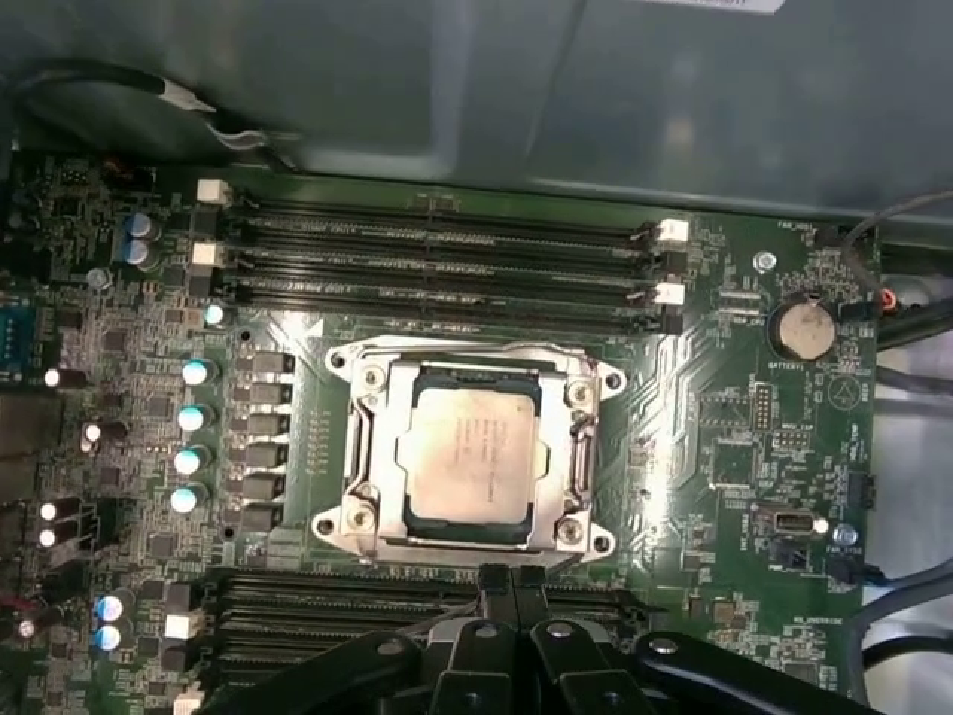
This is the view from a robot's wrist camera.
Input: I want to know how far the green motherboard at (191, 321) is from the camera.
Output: approximately 19.5 cm
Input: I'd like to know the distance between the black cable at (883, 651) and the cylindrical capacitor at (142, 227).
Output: approximately 29.7 cm
